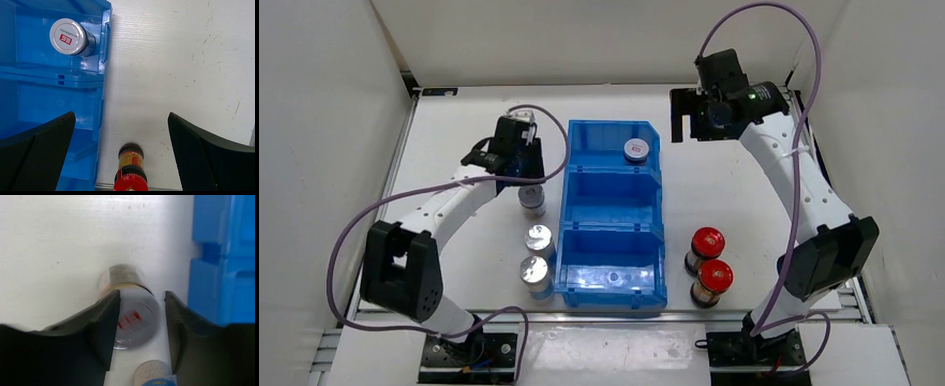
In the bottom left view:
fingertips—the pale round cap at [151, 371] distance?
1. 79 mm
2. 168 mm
2. 168 mm
